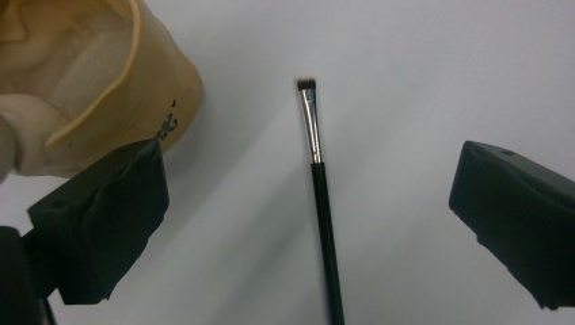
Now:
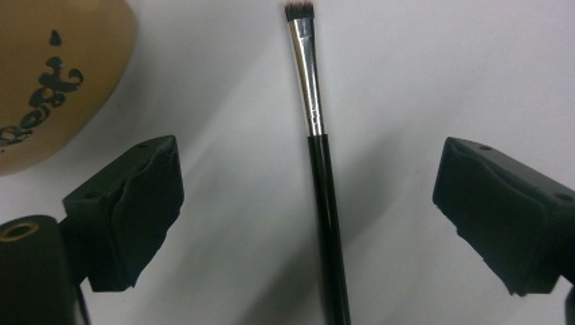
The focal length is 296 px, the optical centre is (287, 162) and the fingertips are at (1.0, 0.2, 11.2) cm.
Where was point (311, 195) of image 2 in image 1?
[313, 205]
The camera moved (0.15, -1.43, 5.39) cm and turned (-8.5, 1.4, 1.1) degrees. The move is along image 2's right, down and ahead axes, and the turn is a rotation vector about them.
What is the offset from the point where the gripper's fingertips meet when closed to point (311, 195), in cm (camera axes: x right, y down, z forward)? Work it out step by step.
Same point in image 1: (313, 205)
Lens distortion: small
Corrected for the turn = (313, 205) rotated by (8.5, -1.4, -1.1) degrees = (306, 160)
Disparity in y = 160 - 195 = -35 px
Pixels from centre = 160 - 162 = -2 px
Depth = (focal length * move down - pixels from centre * move ahead) / disparity = (296 * (-1.43) - (-2) * 5.39) / (-35) = (-423.28 - (-10.78)) / (-35) = -412.5 / (-35) = 11.8 cm
Right of the camera = (x - centre x) * depth / focal length = (311 - 287) * 11.8 / 296 = 1.0 cm
Down from the camera = (y - centre y) * depth / focal length = (195 - 162) * 11.8 / 296 = 1.3 cm
From the fingertips = (right, down, depth) - fingertips = (1.0, 1.3, 11.8) - (1.0, 0.2, 11.2) = (0.0, 1.1, 0.6) cm
Would the fingertips close on that exact spot? maybe
